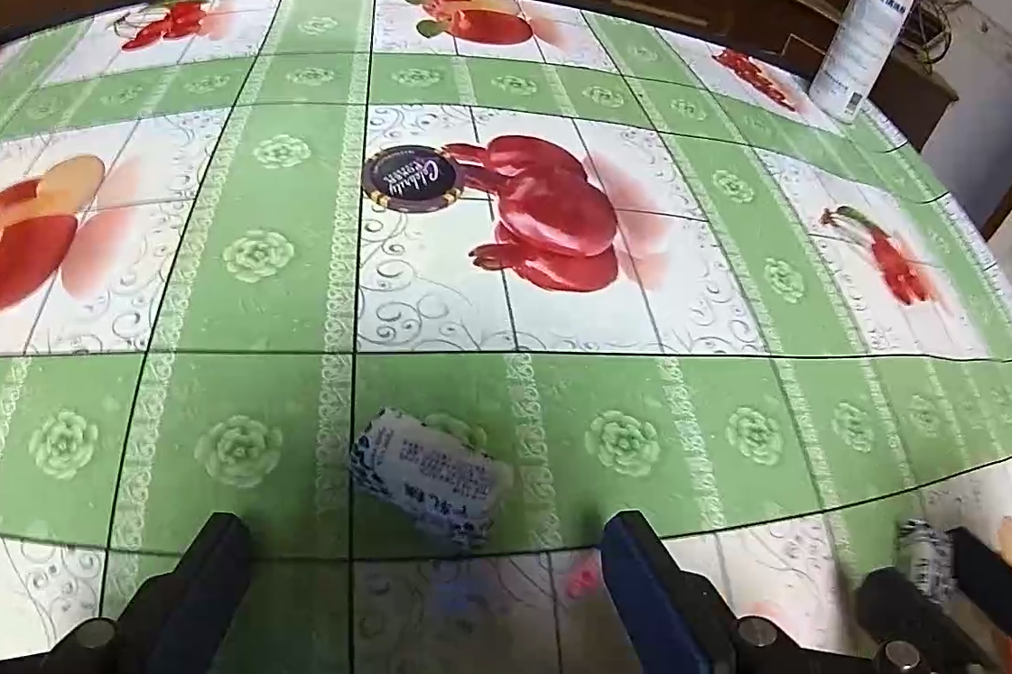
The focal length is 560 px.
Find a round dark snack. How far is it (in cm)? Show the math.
Position in the image: (410, 179)
Edges: (362, 179), (463, 179)
Size in the image = 463 − 362 = 101 px
Real size ≈ 3.7 cm
Distance = focal length × real size / size in the image = 560 × 3.7 / 101 = 20.5 cm
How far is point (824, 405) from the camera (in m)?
0.16
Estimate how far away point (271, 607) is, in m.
0.11
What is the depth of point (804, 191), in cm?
23.2
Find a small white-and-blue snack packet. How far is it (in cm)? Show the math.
Position in the image: (431, 479)
Edges: (359, 436), (495, 514)
Size in the image = √((495 − 359)² + (514 − 436)²) = 157 px
Real size ≈ 3.3 cm
Distance = focal length × real size / size in the image = 560 × 3.3 / 157 = 11.8 cm
